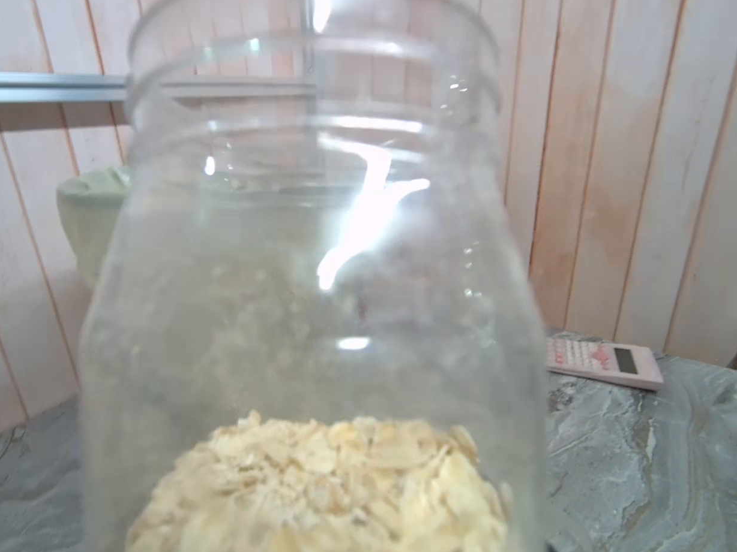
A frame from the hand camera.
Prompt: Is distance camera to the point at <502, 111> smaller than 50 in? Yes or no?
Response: Yes.

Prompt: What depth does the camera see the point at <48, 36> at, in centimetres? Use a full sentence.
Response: Looking through the camera, the point at <48, 36> is about 47.1 cm away.

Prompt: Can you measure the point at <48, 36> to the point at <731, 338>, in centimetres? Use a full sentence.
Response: The 3D distance between the point at <48, 36> and the point at <731, 338> comes to 100.7 cm.

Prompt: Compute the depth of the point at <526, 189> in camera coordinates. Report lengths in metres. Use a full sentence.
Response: In this image, the depth of the point at <526, 189> is roughly 0.720 m.

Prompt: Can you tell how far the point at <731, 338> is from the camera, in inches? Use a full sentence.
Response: The z-distance from the camera to the point at <731, 338> is 25.0 in.

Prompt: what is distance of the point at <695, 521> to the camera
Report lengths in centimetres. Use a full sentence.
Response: Seen from the camera, the point at <695, 521> lies at a depth of 37.5 cm.

